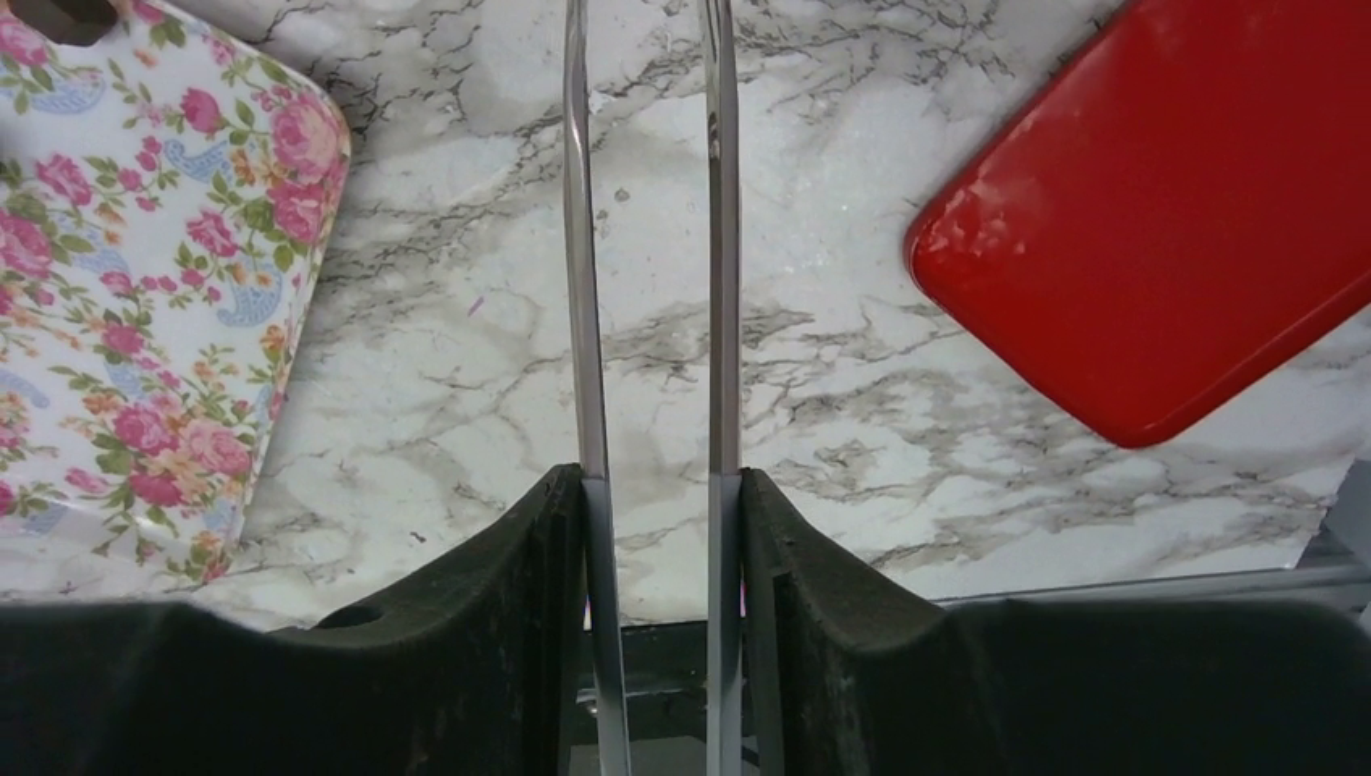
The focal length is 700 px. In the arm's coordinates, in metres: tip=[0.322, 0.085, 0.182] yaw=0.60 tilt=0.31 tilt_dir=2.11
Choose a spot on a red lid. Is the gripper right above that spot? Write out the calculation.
Red lid: at (1140, 243)
Spot straight below the gripper: (670, 220)
Gap right in the image ≈ 0.201 m
Gap up in the image ≈ -0.013 m
Image right, in the arm's axes = (cos(yaw), sin(yaw)) = (cos(0.60), sin(0.60)) = (0.825, 0.565)
Image up, in the arm's axes = (-sin(yaw), cos(yaw)) = (-0.565, 0.825)
Move = gap right × image right + gap up × image up = 0.201 × (0.825, 0.565) + (-0.013) × (-0.565, 0.825) = (0.173, 0.103) m
New position = tip + move = (0.322, 0.085) + (0.173, 0.103) = (0.495, 0.188) m
Distance to move = √(0.173² + 0.103²) = 0.201 m
Lined up (within 0.02 m)? 0.201 ≥ 0.02, so no
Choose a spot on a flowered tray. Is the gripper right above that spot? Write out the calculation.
Flowered tray: at (173, 144)
Spot straight below the gripper: (670, 220)
Gap right in the image ≈ -0.190 m
Gap up in the image ≈ 0.037 m
Image right, in the arm's axes = (cos(yaw), sin(yaw)) = (cos(0.60), sin(0.60)) = (0.825, 0.565)
Image up, in the arm's axes = (-sin(yaw), cos(yaw)) = (-0.565, 0.825)
Move = gap right × image right + gap up × image up = -0.190 × (0.825, 0.565) + 0.037 × (-0.565, 0.825) = (-0.178, -0.077) m
New position = tip + move = (0.322, 0.085) + (-0.178, -0.077) = (0.144, 0.008) m
Distance to move = √((-0.178)² + (-0.077)²) = 0.194 m
Lined up (within 0.02 m)? 0.194 ≥ 0.02, so no
